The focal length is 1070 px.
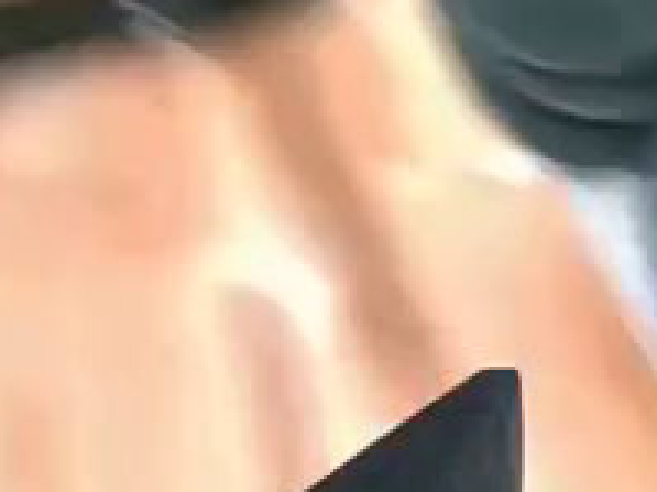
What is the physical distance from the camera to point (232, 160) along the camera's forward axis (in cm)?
60.2

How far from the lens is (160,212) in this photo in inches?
23.25

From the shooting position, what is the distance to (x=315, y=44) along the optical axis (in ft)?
2.121

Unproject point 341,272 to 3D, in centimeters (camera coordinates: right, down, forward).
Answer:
(0.9, 1.2, 53.3)

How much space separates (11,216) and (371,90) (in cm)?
19.5

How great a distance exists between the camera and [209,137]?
61.8cm

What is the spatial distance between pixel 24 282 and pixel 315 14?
0.221 meters

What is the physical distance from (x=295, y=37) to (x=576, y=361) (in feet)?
0.940

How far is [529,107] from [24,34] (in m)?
0.423

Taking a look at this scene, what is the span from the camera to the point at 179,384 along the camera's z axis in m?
0.518

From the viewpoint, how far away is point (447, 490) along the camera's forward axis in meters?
0.078

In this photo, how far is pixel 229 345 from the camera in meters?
0.525

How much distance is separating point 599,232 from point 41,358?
308mm

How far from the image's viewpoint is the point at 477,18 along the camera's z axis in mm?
343

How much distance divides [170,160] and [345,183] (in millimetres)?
101

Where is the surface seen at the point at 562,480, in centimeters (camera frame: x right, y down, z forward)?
(9.4, 9.6, 43.0)

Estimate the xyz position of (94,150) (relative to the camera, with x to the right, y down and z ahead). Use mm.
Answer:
(-120, -52, 636)

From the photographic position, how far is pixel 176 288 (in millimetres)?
555
